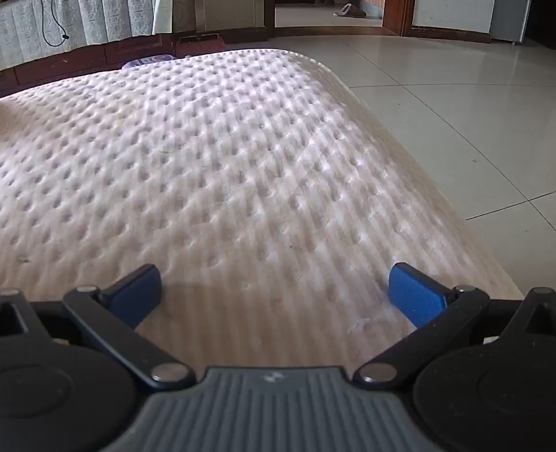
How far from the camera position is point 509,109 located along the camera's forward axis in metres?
1.399

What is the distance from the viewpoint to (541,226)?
85.7 centimetres

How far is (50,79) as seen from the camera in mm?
1324

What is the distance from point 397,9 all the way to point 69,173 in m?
2.466

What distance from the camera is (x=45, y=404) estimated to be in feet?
0.144

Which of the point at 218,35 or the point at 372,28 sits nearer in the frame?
the point at 218,35

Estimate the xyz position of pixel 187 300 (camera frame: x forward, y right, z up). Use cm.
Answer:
(15.0, -3.9, -3.3)

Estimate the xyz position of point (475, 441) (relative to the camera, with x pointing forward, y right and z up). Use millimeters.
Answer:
(40, 29, -33)

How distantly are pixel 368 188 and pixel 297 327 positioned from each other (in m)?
0.097

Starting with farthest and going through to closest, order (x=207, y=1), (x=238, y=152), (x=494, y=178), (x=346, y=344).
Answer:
(x=207, y=1), (x=494, y=178), (x=238, y=152), (x=346, y=344)

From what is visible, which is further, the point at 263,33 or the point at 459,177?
the point at 263,33

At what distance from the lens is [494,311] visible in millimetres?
79

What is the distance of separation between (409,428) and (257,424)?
0.076ft

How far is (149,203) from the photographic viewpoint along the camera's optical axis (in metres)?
0.194

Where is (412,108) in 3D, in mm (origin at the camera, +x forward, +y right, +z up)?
(1342, 560, 476)

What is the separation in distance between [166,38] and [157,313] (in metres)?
1.576

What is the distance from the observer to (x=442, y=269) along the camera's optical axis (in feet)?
0.517

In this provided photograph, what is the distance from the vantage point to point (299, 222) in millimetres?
182

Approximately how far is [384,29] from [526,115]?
4.097 feet

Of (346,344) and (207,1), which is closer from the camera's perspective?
(346,344)

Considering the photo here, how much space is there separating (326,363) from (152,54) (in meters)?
1.634

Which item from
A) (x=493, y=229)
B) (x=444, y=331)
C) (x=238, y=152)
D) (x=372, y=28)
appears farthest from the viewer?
(x=372, y=28)

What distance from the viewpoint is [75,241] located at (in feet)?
0.563
